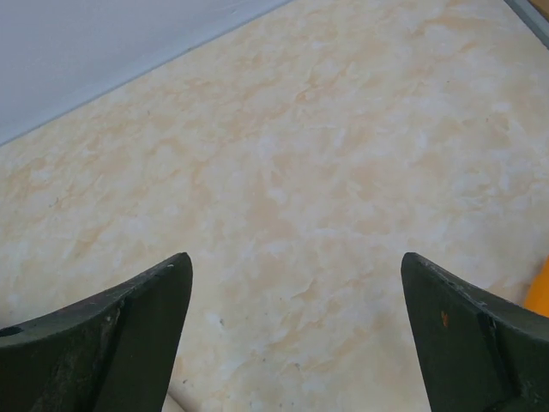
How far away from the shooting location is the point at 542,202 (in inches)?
10.97

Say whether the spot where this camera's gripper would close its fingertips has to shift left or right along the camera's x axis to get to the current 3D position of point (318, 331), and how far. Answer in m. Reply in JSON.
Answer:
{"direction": "right", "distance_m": 0.028}

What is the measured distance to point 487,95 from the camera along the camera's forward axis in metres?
0.339

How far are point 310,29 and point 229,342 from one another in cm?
38.8

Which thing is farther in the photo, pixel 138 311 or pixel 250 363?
pixel 250 363

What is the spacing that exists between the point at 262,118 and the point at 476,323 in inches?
15.22

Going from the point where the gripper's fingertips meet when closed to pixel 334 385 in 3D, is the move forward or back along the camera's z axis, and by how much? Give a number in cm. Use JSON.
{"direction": "forward", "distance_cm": 13.6}

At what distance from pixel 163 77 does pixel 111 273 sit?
291 mm

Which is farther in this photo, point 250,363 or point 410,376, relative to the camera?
point 250,363

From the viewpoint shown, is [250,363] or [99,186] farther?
[99,186]

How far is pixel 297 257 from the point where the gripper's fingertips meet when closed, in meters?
0.199

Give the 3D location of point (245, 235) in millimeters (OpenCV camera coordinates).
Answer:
(-28, 30, 378)

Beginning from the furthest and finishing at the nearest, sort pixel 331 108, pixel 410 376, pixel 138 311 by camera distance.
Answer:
pixel 331 108, pixel 410 376, pixel 138 311

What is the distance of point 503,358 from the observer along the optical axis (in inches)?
2.77

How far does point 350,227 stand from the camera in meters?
0.336

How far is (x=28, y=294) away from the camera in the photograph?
1.520ft

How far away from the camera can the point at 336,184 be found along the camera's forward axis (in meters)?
0.362

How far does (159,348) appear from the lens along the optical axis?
0.116m

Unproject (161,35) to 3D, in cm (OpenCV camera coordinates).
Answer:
(-16.3, -24.8, 55.5)

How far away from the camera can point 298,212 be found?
1.199 ft

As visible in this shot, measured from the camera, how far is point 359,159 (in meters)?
0.364

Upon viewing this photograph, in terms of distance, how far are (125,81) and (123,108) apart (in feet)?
0.214

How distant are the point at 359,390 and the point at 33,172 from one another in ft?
1.804

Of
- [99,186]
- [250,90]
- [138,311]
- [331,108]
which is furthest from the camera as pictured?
[99,186]

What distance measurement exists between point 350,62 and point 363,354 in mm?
318

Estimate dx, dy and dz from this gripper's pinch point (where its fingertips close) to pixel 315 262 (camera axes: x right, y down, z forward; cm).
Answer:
(2.9, 3.0, 18.7)

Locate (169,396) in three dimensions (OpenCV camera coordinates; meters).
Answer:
(-0.093, 0.169, 0.336)
